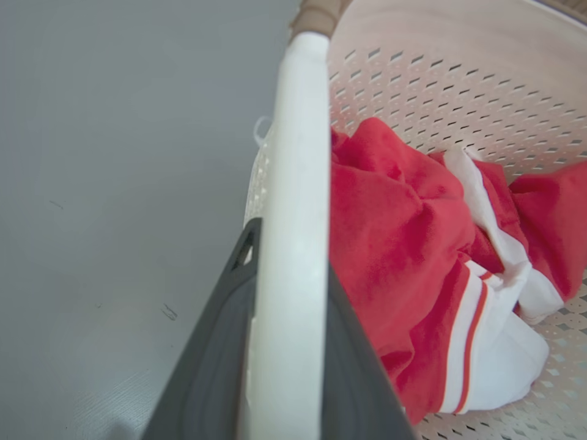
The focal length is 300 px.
As far as I can tell, the point at (556,138) is 22.4 cm from the camera.
distance from the point at (503,82) to the point at (526,181) is roughly 9.6 cm
Of the point at (503,82) and the point at (449,151), the camera is farther from the point at (449,151).
Checking the point at (403,110) against the point at (160,155), the one with less depth is the point at (403,110).
In this image, the depth of the point at (526,181) is roughly 24.6 cm.
The point at (501,100) lies at roughly 20.2 cm from the camera.
